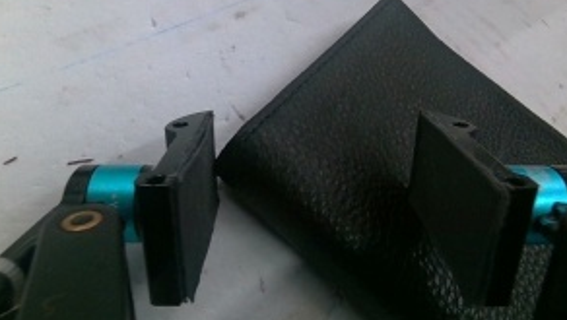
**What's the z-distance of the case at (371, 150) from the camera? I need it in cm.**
It's roughly 10.0 cm from the lens.

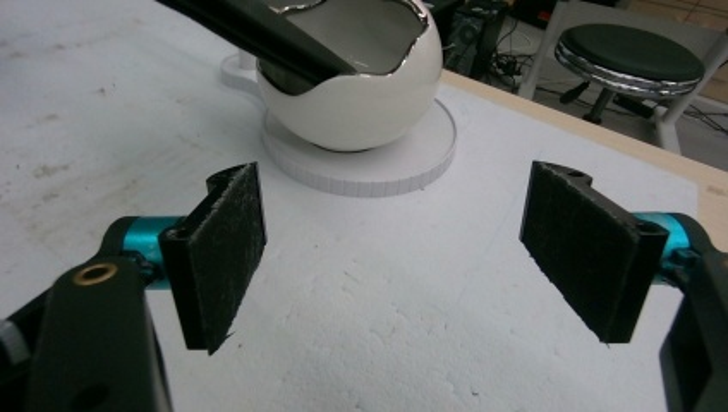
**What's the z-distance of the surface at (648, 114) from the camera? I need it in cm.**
It's roughly 151.0 cm from the lens.

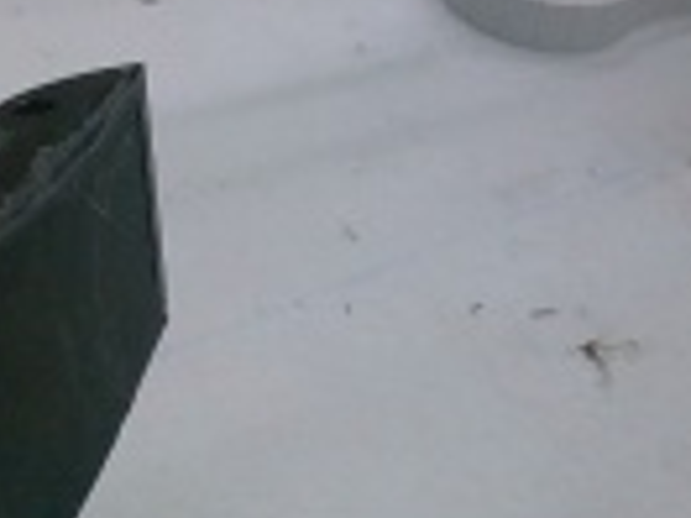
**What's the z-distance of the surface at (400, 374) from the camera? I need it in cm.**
It's roughly 21.8 cm from the lens.

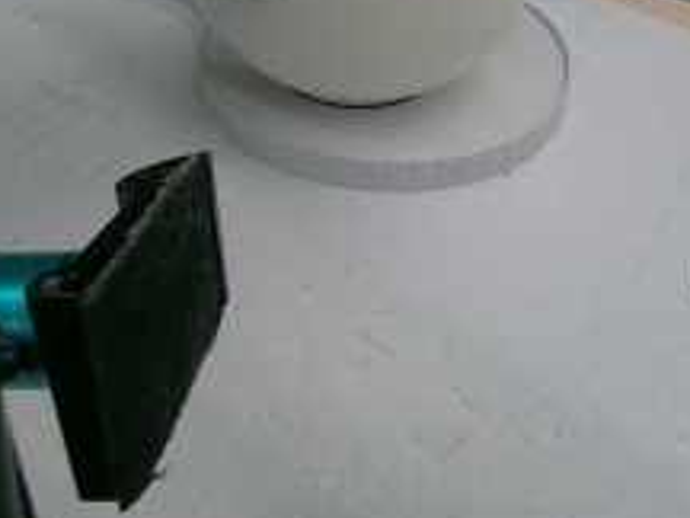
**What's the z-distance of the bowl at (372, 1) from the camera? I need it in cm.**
It's roughly 21.4 cm from the lens.

